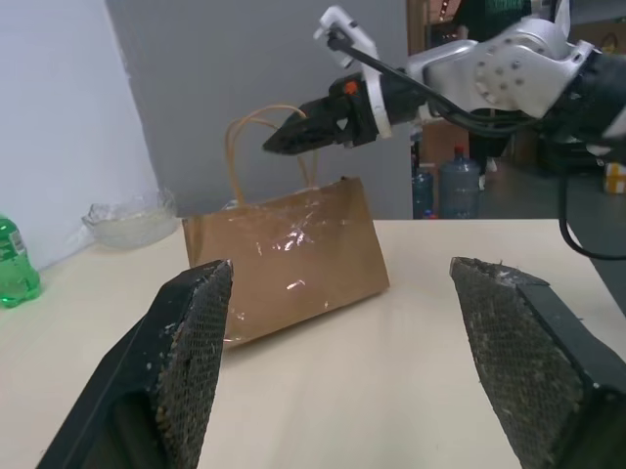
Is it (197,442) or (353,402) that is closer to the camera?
(197,442)

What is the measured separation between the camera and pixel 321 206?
38.9 centimetres

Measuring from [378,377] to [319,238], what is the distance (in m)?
0.143

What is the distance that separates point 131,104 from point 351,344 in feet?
2.306

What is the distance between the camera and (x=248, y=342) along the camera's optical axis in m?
0.383

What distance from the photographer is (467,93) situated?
0.311 metres

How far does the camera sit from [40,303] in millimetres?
537

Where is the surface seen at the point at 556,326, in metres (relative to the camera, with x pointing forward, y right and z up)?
(0.065, 0.041, -0.016)

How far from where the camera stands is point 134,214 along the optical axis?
76.0cm

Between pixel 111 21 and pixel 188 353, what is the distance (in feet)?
2.911

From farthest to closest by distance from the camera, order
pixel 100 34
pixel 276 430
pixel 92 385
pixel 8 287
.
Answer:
pixel 100 34 > pixel 8 287 > pixel 276 430 > pixel 92 385

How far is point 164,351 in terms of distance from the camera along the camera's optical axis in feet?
0.201

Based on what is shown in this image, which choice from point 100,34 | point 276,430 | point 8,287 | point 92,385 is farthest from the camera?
point 100,34

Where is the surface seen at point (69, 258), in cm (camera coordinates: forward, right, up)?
(67.1, -43.0, -4.0)

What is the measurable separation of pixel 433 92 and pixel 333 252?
0.573ft

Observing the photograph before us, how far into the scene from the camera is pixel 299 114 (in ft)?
1.215

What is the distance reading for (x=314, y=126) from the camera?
366mm

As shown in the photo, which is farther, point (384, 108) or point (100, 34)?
point (100, 34)

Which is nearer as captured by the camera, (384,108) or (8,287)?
(384,108)

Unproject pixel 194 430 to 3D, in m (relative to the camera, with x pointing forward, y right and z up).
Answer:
(0.070, -0.022, -0.036)

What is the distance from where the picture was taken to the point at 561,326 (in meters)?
0.065

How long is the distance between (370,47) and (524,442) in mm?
310

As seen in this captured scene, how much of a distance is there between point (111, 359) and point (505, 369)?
0.073 metres
